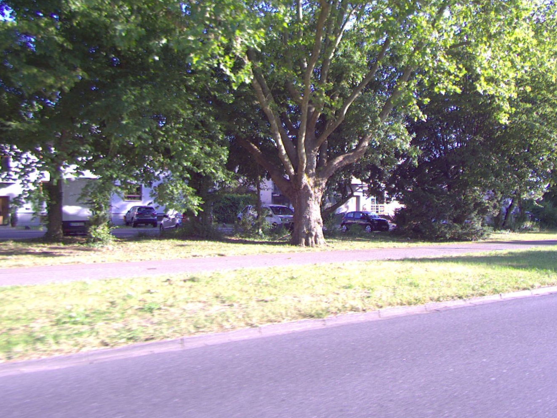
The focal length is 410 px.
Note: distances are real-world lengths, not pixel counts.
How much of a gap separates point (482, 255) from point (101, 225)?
1241cm

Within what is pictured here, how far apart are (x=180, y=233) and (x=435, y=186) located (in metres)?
13.7

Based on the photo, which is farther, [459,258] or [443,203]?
[443,203]

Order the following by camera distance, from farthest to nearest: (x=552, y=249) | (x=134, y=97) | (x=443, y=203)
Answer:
1. (x=443, y=203)
2. (x=552, y=249)
3. (x=134, y=97)

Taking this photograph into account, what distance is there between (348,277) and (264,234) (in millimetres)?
11661

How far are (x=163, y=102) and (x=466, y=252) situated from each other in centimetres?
960

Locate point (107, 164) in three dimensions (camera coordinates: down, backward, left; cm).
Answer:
(-124, -1207, 491)

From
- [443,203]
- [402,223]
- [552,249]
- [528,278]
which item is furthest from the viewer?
[402,223]

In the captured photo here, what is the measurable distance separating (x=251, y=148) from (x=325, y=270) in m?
11.6

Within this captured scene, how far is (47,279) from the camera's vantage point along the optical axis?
7.42m

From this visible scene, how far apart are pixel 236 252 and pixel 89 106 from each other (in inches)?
224

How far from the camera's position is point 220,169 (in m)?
15.5

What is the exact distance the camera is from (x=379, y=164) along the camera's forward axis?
21.7 metres

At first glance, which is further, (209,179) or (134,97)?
(209,179)

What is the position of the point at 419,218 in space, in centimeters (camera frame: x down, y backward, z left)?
(49, -2268, -778)

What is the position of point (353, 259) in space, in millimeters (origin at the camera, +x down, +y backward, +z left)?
(1255, -10775, -1963)

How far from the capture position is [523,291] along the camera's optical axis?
26.0 feet

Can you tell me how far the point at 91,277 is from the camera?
301 inches

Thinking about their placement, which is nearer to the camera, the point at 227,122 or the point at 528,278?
the point at 528,278

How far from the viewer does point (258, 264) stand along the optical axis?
9.26 metres

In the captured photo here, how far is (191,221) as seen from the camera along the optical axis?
59.2ft

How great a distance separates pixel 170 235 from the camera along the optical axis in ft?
56.7

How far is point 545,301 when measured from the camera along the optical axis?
6.98 m
